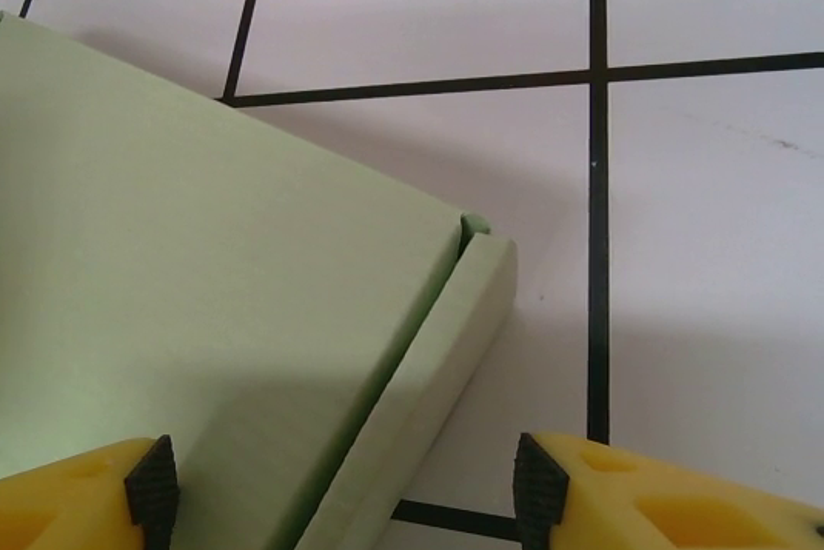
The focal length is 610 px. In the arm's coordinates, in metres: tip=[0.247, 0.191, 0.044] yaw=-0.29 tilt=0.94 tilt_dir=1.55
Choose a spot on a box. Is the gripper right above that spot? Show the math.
Box: at (147, 253)
Going straight down, the gripper lands at: (344, 468)
Offset right in the image ≈ -0.037 m
Offset up in the image ≈ 0.040 m
Image right, in the arm's axes = (cos(yaw), sin(yaw)) = (cos(-0.29), sin(-0.29)) = (0.958, -0.286)
Image up, in the arm's axes = (-sin(yaw), cos(yaw)) = (0.286, 0.958)
Move = offset right × image right + offset up × image up = -0.037 × (0.958, -0.286) + 0.040 × (0.286, 0.958) = (-0.024, 0.049) m
Target = tip + move = (0.247, 0.191) + (-0.024, 0.049) = (0.223, 0.240) m
Length of the move = √((-0.024)² + 0.049²) = 0.055 m
Lined up (within 0.02 m)? 0.055 ≥ 0.02, so no
